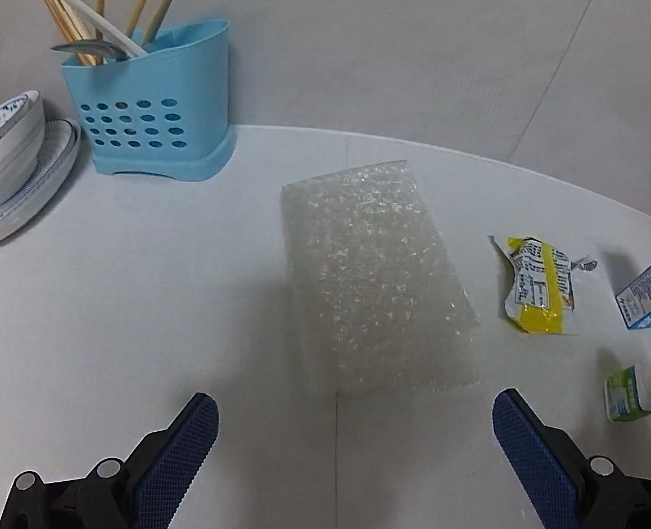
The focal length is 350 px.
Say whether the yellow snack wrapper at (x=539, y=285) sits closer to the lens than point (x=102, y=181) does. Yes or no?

yes

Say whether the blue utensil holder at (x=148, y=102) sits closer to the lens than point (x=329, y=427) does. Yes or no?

no

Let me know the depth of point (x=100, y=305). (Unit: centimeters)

22.2

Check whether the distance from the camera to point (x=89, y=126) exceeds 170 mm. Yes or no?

yes

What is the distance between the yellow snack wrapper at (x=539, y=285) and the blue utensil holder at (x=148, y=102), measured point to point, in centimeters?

34.9

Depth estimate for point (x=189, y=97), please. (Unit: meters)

0.237

